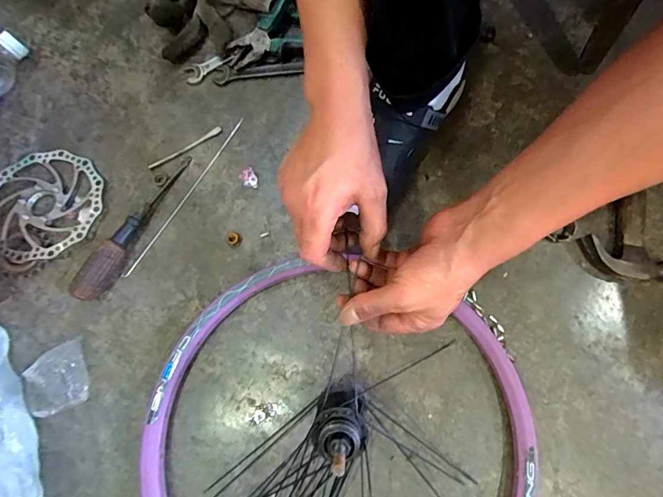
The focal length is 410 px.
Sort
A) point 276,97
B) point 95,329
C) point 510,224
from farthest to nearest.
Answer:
point 276,97 > point 95,329 > point 510,224

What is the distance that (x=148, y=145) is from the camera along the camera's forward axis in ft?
1.856

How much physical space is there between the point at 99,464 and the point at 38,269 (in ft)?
0.797

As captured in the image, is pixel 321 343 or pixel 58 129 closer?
pixel 321 343

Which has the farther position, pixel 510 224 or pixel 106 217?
pixel 106 217

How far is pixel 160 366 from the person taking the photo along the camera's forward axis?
1.640 ft

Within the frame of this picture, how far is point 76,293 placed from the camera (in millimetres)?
495

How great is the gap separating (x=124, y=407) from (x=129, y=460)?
0.057 m

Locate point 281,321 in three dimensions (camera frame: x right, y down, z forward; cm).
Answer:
(-6.0, 8.8, 50.1)

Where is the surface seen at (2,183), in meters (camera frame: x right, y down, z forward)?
(-0.424, -0.084, 0.557)

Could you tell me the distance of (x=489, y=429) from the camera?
450 mm

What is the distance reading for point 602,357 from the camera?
0.455 meters

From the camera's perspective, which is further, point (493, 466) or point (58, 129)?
point (58, 129)

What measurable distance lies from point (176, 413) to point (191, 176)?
29.2 cm

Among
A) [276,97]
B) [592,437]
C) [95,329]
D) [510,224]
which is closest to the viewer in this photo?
[510,224]

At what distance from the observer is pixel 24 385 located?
0.494 m

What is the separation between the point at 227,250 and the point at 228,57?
27.4 cm

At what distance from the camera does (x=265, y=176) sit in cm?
54.0

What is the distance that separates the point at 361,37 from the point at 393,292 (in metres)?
0.204

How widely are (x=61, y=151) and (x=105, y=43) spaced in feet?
0.566

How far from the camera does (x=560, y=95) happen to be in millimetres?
529

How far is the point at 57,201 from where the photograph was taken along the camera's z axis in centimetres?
54.6

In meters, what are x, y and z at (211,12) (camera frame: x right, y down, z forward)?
(-0.162, -0.323, 0.574)
